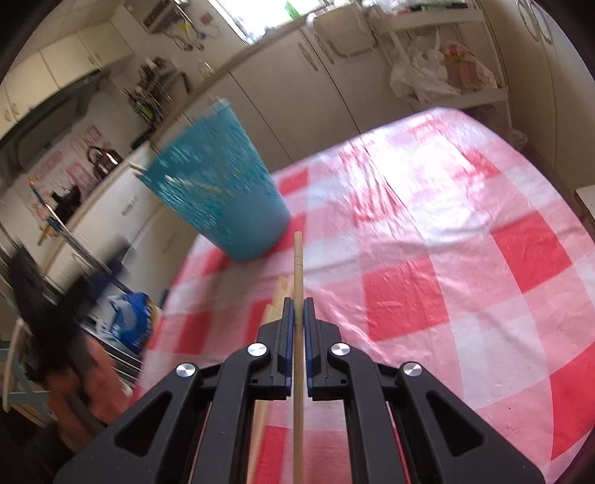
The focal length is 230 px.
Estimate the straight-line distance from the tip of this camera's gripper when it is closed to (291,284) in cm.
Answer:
8.0

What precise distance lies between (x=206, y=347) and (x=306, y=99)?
3.199 feet

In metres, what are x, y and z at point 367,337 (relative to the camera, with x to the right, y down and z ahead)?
(0.045, 0.058, 0.139)

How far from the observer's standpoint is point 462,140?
20.1cm

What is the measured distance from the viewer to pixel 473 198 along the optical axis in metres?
0.153

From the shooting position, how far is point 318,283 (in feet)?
0.632

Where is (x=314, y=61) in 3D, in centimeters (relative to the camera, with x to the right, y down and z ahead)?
(6.2, -74.0, 67.7)

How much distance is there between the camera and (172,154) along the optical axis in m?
0.163

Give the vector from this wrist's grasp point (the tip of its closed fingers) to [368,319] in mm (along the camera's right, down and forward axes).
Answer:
(47, 12, 18)

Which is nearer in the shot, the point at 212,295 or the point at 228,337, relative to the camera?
the point at 228,337

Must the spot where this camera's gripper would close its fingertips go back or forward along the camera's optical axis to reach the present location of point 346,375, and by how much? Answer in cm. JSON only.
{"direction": "back", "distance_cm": 5.9}

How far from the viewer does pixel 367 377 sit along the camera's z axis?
0.209 feet

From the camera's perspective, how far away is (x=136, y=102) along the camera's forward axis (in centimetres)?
122.9

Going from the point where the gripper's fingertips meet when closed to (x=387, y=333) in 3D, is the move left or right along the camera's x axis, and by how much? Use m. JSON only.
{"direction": "right", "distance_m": 0.056}

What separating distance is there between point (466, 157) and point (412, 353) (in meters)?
0.209

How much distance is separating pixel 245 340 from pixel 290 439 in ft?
0.326

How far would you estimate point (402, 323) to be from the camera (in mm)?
132

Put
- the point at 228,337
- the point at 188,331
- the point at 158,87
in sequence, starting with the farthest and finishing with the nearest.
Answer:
the point at 158,87
the point at 188,331
the point at 228,337

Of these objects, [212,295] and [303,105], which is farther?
[303,105]

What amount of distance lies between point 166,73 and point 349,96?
1.419 m

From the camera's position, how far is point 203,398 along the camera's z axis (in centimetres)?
6.3

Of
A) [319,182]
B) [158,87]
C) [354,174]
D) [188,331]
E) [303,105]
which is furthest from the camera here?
[158,87]

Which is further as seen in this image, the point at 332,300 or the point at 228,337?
the point at 228,337

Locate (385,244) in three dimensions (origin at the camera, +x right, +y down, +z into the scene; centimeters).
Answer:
(7.2, -0.4, 18.1)

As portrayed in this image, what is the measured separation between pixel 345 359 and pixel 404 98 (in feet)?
2.771

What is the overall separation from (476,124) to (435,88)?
0.432 m

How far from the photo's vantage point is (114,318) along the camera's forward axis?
0.664 metres
